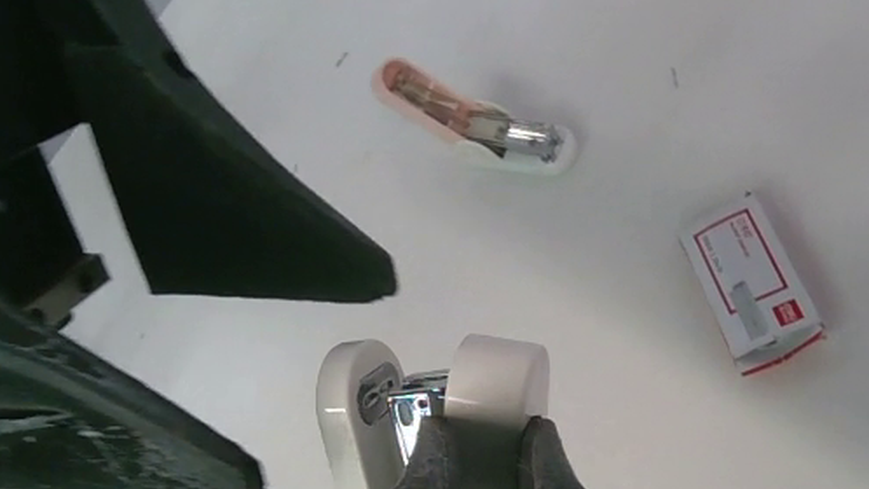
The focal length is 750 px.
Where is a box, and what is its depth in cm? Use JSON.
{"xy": [761, 306], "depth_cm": 31.5}
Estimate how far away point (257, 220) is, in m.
0.199
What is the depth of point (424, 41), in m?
0.477
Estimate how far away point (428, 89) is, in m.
0.396
